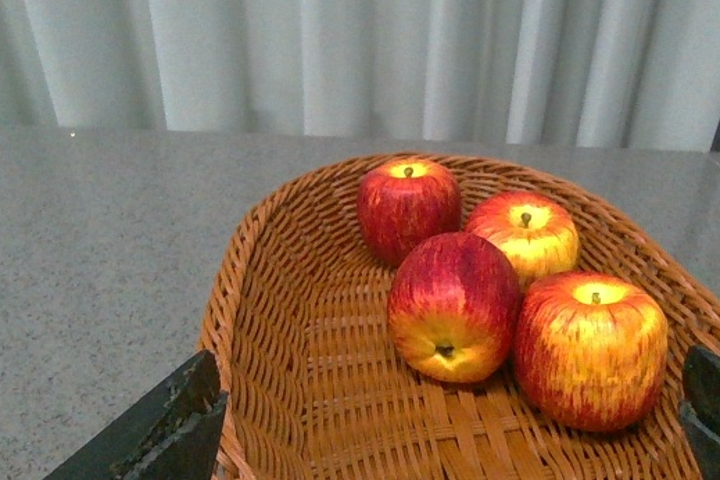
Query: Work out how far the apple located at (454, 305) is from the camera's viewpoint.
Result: Close to 25.7 centimeters.
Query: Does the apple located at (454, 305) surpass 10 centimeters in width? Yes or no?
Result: no
